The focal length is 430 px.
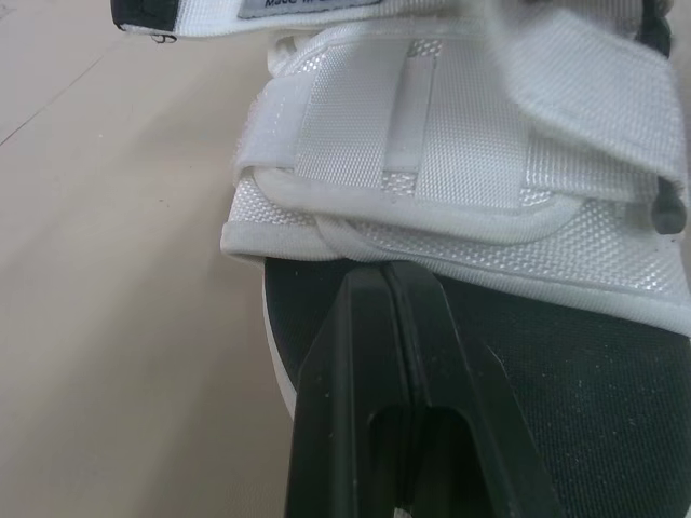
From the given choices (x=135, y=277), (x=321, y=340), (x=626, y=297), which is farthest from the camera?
(x=135, y=277)

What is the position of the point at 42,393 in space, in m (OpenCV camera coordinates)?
(-0.093, 0.041, 0.128)

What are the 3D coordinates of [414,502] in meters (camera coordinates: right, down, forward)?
(0.010, 0.035, 0.060)

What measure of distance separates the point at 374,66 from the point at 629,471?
10.4 cm

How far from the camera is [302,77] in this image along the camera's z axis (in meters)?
0.116

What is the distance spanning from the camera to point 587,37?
0.089 m

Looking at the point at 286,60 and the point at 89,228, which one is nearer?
the point at 286,60

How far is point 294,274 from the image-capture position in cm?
9.9

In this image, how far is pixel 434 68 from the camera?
4.13 inches

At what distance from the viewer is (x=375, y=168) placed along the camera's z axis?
9.6 cm

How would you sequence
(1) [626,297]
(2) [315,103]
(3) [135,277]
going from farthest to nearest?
(3) [135,277], (2) [315,103], (1) [626,297]

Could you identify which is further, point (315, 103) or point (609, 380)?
point (315, 103)

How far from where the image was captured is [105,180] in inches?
7.54

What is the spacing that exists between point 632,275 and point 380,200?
5.5cm

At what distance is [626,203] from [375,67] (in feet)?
0.220

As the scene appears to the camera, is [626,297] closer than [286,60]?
Yes

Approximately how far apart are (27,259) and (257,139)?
0.406ft

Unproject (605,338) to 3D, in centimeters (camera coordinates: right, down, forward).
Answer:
(5.4, 1.7, 8.8)

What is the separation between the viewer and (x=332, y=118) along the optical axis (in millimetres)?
105

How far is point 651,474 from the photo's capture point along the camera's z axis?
0.075 metres

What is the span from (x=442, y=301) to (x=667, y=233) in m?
0.057

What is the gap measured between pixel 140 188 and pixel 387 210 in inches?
5.40

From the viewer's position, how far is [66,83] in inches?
10.30
